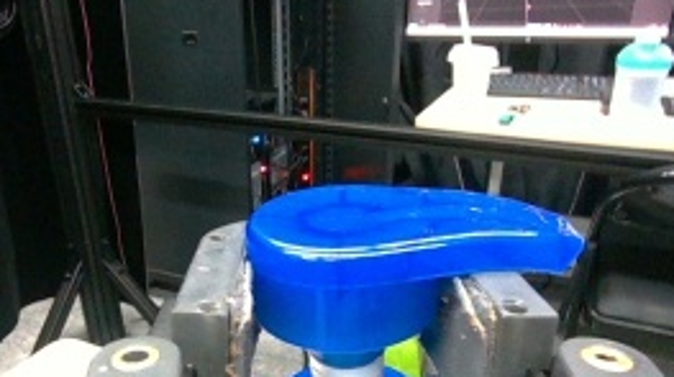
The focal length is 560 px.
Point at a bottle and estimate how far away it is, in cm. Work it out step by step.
Pixel: (644, 60)
Edge pixels: (637, 114), (647, 35)
Size in the image = sqrt((647 - 637)^2 + (114 - 35)^2) = 80 px
True size ≈ 13.7 cm
Distance = focal length * true size / size in the image = 560 * 13.7 / 80 = 95.9 cm
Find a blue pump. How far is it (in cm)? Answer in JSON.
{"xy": [357, 250], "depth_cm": 8.0}
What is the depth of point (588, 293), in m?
1.13
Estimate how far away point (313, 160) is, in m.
2.07
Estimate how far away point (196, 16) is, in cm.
144.6
